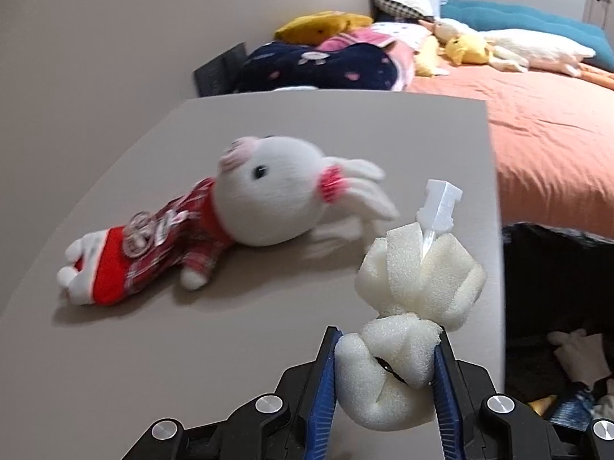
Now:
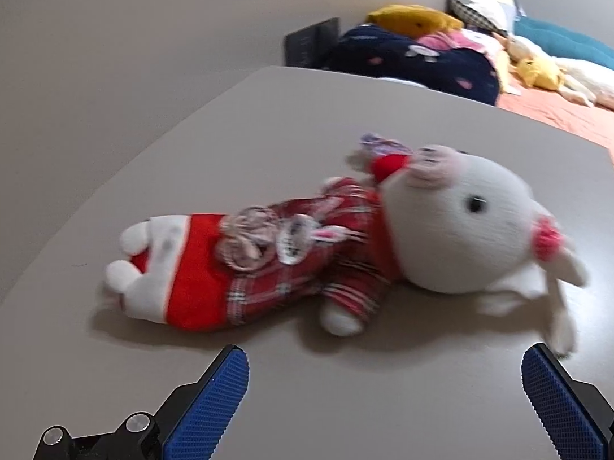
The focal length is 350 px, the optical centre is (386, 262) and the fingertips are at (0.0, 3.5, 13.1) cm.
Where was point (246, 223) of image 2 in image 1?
[135, 224]
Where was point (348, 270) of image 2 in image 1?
[196, 242]
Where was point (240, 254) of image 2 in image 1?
[133, 246]
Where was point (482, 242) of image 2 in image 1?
[266, 198]
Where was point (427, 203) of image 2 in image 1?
[229, 180]
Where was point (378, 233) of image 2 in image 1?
[207, 210]
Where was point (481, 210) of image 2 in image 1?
[264, 175]
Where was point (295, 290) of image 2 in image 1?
[160, 261]
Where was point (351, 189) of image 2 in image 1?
[207, 185]
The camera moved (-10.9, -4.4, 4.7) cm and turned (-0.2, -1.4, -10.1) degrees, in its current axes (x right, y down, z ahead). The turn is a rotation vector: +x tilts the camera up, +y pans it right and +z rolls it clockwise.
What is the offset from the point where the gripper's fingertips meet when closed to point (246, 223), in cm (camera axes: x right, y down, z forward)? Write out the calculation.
Same point in image 1: (135, 224)
Lens distortion: too large to triangulate
Depth by eye ≈ 18.5 cm
Right of the camera ≈ -7.9 cm
Down from the camera ≈ -2.2 cm
Offset = (right, down, depth) − fingertips = (-7.9, -2.2, 18.5) − (0.0, 3.5, 13.1) = (-7.9, -5.7, 5.4) cm
Would closing now pinch that exact spot? no
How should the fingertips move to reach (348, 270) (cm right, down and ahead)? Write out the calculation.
Same point in image 1: (196, 242)
Lens distortion: too large to triangulate
Depth by eye ≈ 18.5 cm
Right of the camera = (x − centre x) × depth / focal length = (348 − 386) × 18.5 / 350 = -2.0 cm
Down from the camera = (y − centre y) × depth / focal length = (270 − 262) × 18.5 / 350 = 0.4 cm
Offset = (right, down, depth) − fingertips = (-2.0, 0.4, 18.5) − (0.0, 3.5, 13.1) = (-2.0, -3.1, 5.4) cm
Would closing now pinch that exact spot? no
